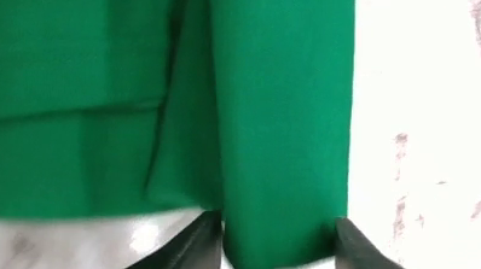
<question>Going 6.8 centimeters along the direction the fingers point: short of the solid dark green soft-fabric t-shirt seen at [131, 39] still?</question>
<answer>no</answer>
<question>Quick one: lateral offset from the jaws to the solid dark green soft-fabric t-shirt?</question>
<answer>4.8 centimeters to the left</answer>
